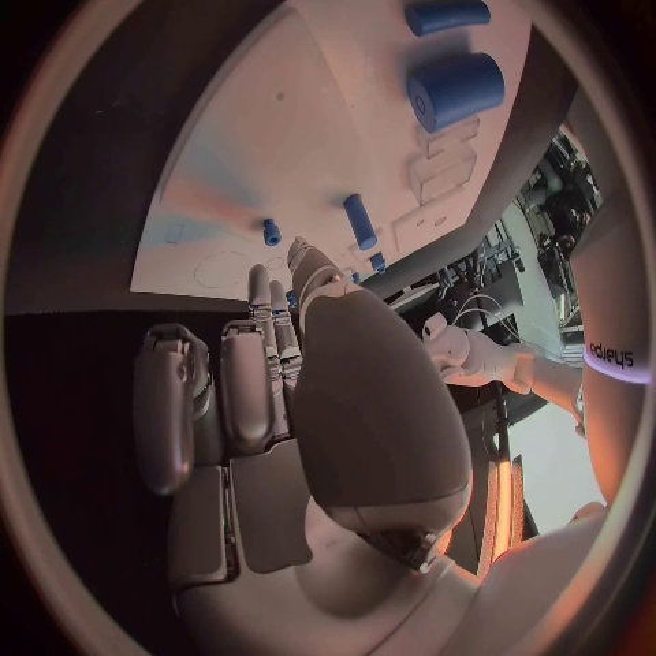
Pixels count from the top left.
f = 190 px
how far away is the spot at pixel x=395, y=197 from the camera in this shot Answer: Roughly 175 millimeters.
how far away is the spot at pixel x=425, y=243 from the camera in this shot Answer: Roughly 327 millimeters.
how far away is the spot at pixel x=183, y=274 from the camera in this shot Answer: Roughly 152 millimeters.
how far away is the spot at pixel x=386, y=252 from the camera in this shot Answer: Roughly 295 millimeters.
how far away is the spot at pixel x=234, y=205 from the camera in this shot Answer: Roughly 117 millimeters.
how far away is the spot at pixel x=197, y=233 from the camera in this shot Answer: Roughly 121 millimeters.
